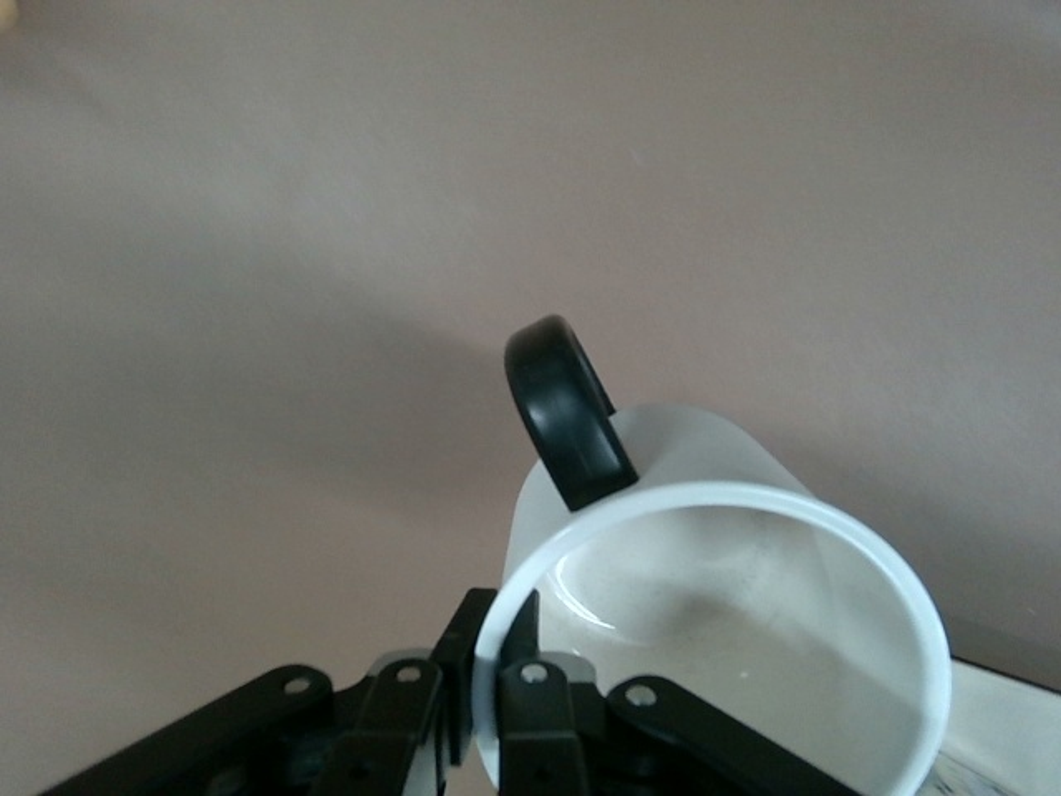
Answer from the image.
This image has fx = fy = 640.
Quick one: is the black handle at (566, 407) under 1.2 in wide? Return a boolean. True
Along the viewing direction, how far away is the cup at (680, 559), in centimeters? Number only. 19.5
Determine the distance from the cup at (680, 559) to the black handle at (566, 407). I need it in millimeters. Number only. 95
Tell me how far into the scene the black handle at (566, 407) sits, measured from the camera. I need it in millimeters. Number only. 121
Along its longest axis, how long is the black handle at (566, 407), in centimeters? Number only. 3.6
